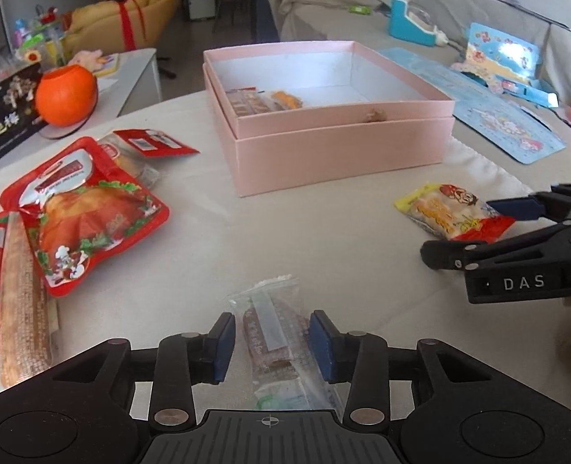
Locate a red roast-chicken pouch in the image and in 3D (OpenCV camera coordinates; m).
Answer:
(81, 214), at (-0.134, -0.013, 0.191)

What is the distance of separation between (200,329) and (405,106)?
0.224m

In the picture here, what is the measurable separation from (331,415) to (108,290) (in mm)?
178

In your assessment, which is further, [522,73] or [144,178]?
[522,73]

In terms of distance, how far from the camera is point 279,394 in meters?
0.142

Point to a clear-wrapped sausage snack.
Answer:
(272,338)

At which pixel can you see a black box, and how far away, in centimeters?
(1, 120), 52.3 centimeters

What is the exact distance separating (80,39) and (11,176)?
1612 mm

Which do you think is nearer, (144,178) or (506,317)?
(506,317)

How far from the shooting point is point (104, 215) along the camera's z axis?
0.197 meters

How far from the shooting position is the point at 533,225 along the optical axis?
0.791 feet

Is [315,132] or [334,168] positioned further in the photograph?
[334,168]

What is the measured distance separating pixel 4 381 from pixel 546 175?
708 millimetres

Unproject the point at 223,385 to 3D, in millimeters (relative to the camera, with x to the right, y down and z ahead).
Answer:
(-31, 78, 154)

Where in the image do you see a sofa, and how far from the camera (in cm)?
(456, 9), 107.5 cm

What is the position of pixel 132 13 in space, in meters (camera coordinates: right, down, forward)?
(-0.819, -1.209, 1.389)

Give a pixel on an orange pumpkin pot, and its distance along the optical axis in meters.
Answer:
[66, 96], 0.550 meters

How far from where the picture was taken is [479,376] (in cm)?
7.1

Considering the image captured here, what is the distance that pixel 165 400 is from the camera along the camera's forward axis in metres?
0.064

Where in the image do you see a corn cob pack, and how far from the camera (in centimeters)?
(21, 303), 14.6 centimeters

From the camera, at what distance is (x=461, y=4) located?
3.392 ft

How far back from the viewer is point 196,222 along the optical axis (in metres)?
0.234

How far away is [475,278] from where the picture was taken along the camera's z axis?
0.144 m
